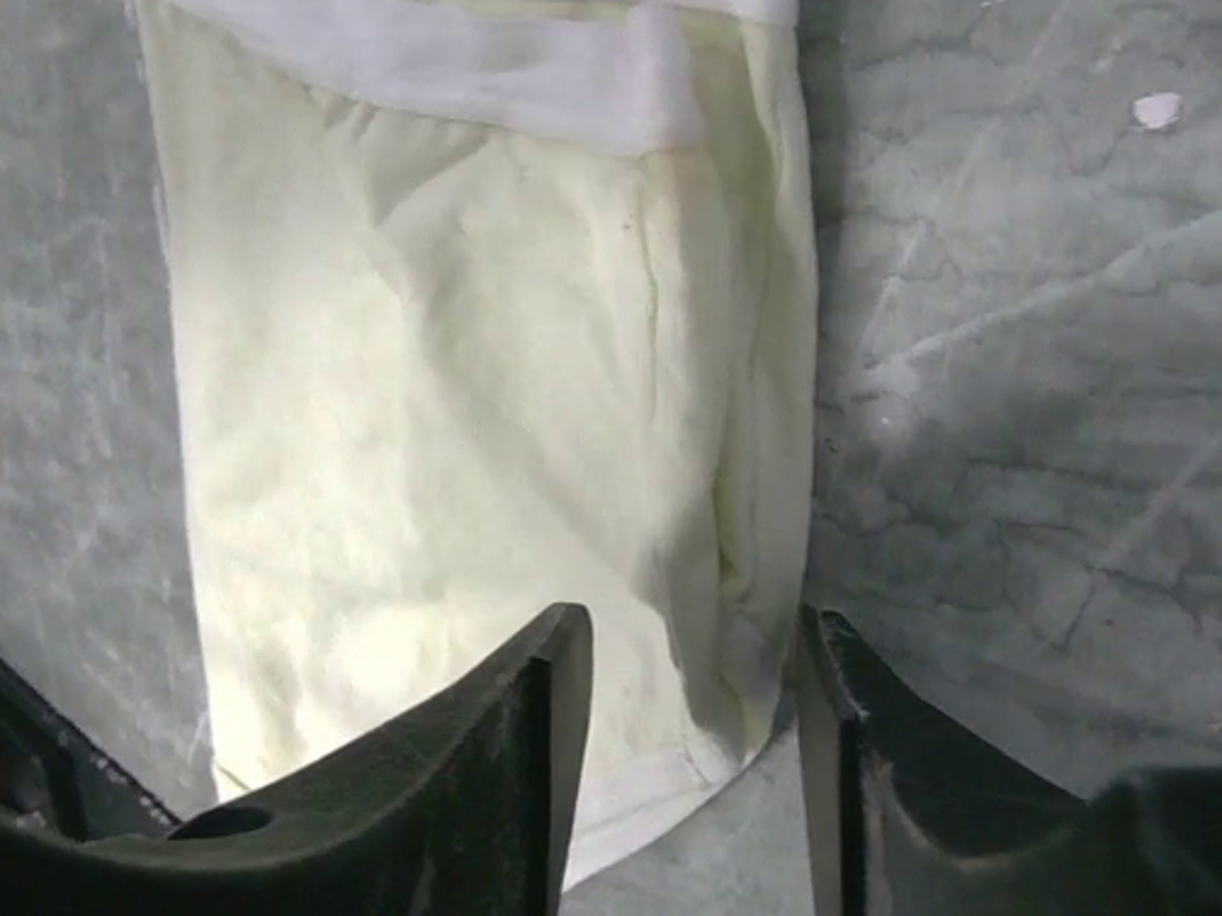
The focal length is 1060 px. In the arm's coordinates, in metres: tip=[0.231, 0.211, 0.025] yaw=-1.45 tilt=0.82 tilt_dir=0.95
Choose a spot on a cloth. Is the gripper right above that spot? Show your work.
Cloth: pixel (491, 249)
Going straight down, the gripper lands at: (701, 627)
Gap right in the picture ~ -0.046 m
Gap up in the picture ~ 0.049 m
Picture right, in the arm's axes = (cos(yaw), sin(yaw)) = (cos(-1.45), sin(-1.45)) = (0.121, -0.993)
Picture up, in the arm's axes = (-sin(yaw), cos(yaw)) = (0.993, 0.121)
Move = gap right * picture right + gap up * picture up = -0.046 * (0.121, -0.993) + 0.049 * (0.993, 0.121) = (0.043, 0.052) m
Goal = tip + move = (0.231, 0.211) + (0.043, 0.052) = (0.274, 0.263) m
Length of the move = sqrt(0.043**2 + 0.052**2) = 0.067 m
Lined up (within 0.02 m)? 0.067 >= 0.02, so no
